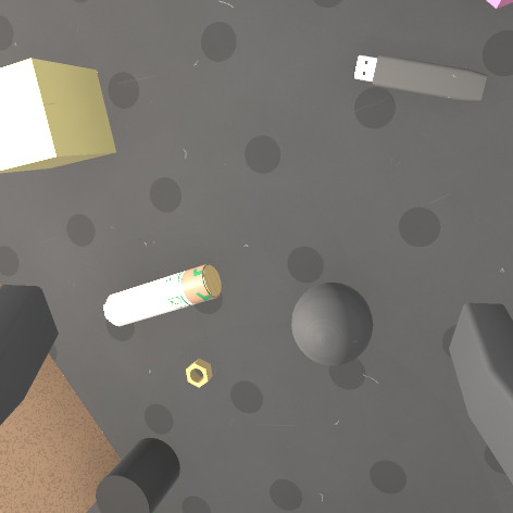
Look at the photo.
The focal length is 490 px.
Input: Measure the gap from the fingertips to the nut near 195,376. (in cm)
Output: Measured at the fingertips, my distance to the nut near 195,376 is 11.3 cm.
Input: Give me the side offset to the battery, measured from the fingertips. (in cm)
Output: Measured sideways from the fingers, the position of the battery is 4.5 cm to the left.
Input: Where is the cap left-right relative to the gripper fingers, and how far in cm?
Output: Lining my fingers up with the cap takes a sideways move of 5.5 cm to the left.
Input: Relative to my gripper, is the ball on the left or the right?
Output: Relative to the end effector, the ball falls on the right.
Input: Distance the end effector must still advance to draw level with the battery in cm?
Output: The along-axis distance from the fingertips to the battery works out to 6.0 cm.
